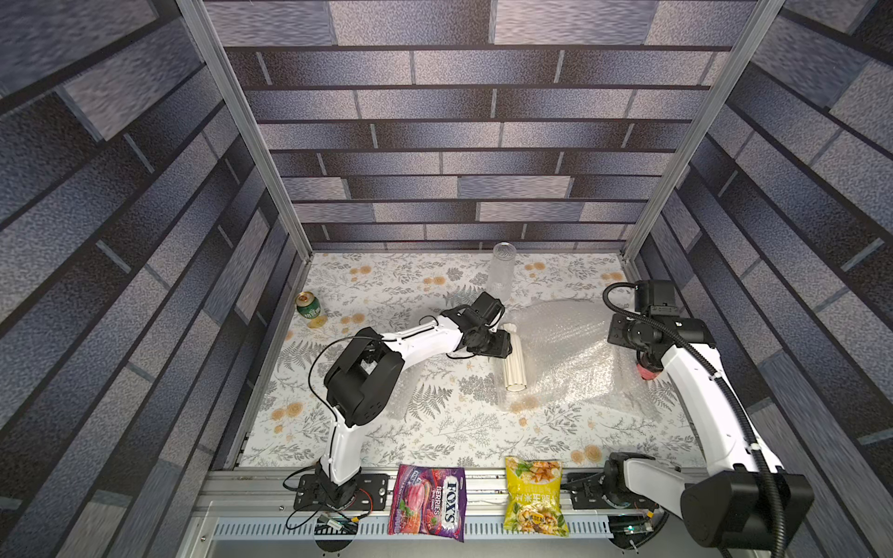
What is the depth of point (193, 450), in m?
0.730
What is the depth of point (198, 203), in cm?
73.8
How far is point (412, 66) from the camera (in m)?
0.815
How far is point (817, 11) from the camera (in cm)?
62.2
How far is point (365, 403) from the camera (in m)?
0.501
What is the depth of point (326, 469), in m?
0.641
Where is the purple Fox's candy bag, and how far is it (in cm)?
(432, 500), 72.8 cm
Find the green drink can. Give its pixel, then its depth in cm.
(308, 305), 95.3 cm
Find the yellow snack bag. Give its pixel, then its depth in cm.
(534, 505), 70.0 cm
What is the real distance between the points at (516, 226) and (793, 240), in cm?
70.9
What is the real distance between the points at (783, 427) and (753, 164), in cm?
56.1
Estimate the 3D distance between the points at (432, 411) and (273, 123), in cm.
87.6
